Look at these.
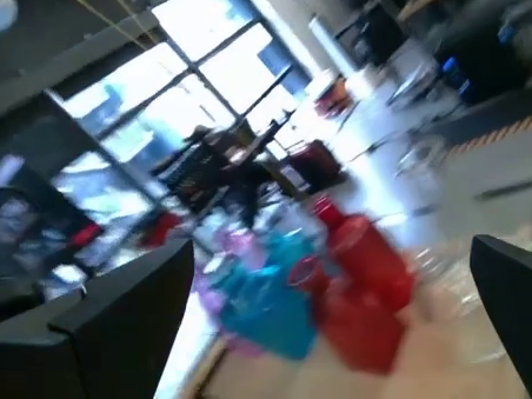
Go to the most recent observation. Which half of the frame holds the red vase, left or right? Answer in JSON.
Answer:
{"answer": "right"}
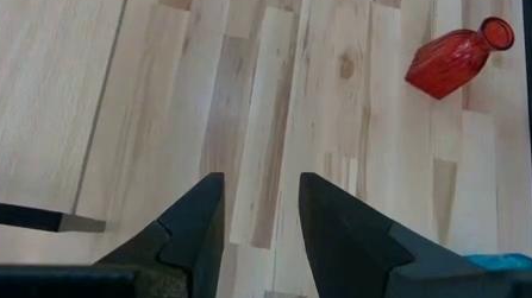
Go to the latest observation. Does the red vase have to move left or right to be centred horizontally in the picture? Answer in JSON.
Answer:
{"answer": "left"}
